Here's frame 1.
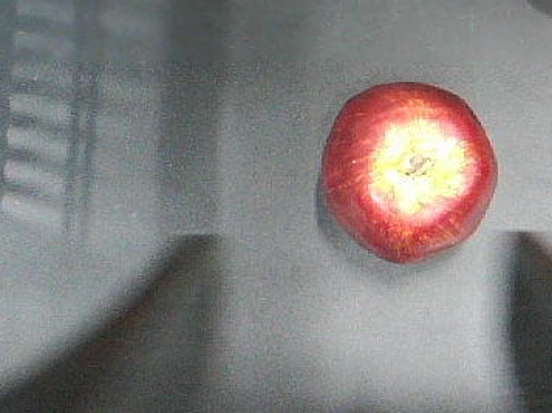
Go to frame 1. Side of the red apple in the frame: right.
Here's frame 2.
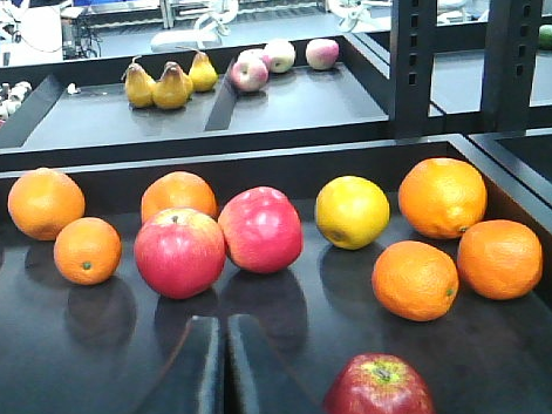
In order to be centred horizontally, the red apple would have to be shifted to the left.
